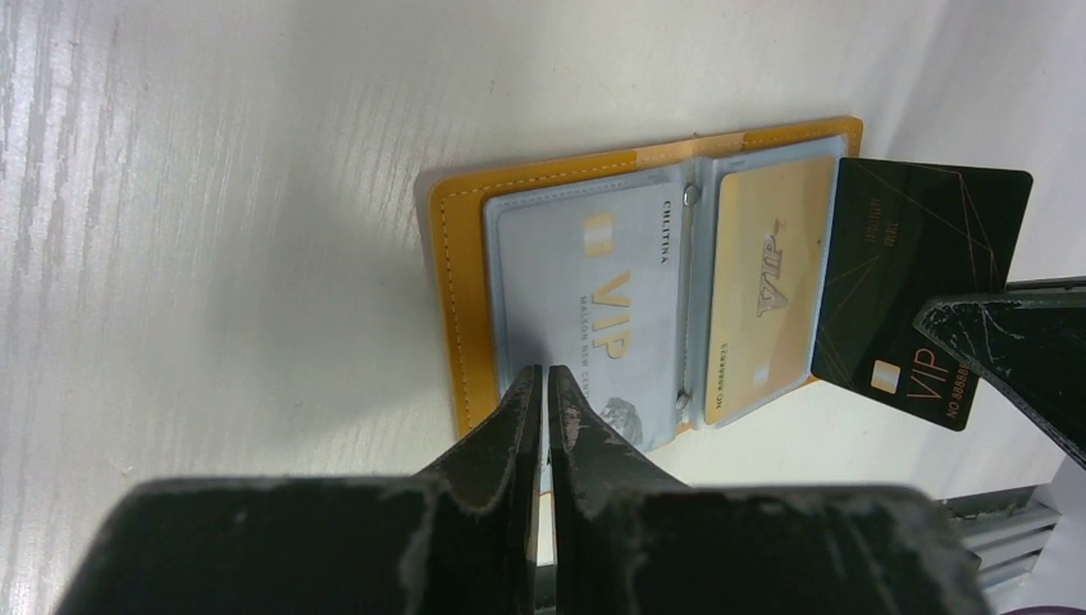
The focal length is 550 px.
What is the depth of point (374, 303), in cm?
13.0
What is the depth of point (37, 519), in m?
0.111
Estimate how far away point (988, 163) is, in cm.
25.0
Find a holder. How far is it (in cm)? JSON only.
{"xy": [457, 296], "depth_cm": 13.7}
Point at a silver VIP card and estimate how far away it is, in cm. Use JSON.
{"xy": [589, 308], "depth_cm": 15.2}
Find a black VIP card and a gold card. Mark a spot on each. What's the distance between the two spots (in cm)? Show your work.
Black VIP card: pixel (917, 270), depth ≈ 17.5 cm
Gold card: pixel (762, 288), depth ≈ 18.0 cm
Gap in the image plane ≈ 4.8 cm
Depth gap = 18.0 - 17.5 = 0.5 cm
Distance = √(gap in the image plane² + depth gap²) = √(4.8² + 0.5²) = 4.8 cm
